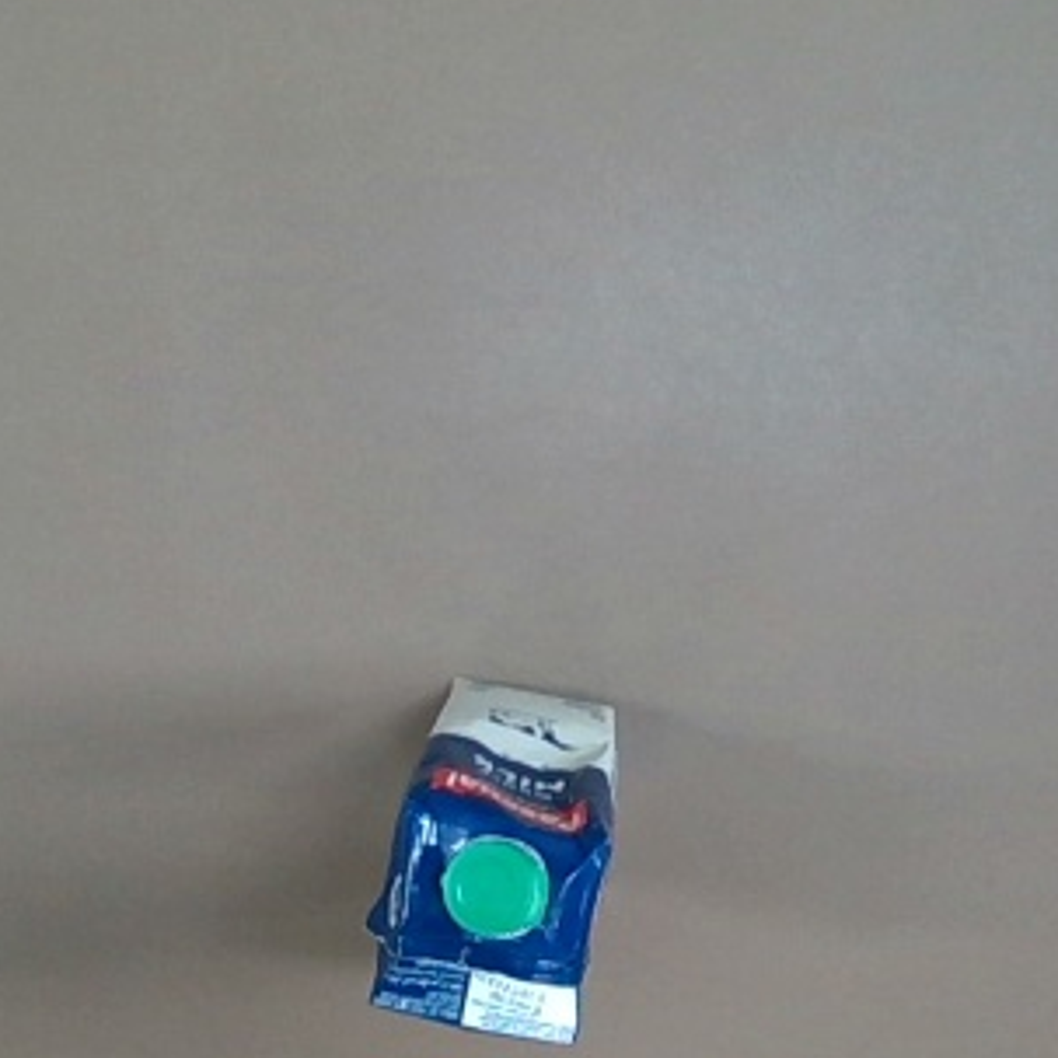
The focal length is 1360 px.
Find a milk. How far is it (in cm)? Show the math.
Location: (504, 874)
Opposite edges: (397, 840), (603, 880)
Size in pixels = √((603 − 397)² + (880 − 840)²) = 210 px
Physical size ≈ 6.9 cm
Distance from the camera = focal length × physical size ÷ size in pixels = 1360 × 6.9 ÷ 210 = 44.7 cm
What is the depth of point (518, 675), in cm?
62.9
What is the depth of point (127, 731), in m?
0.635
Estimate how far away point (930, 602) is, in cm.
62.1
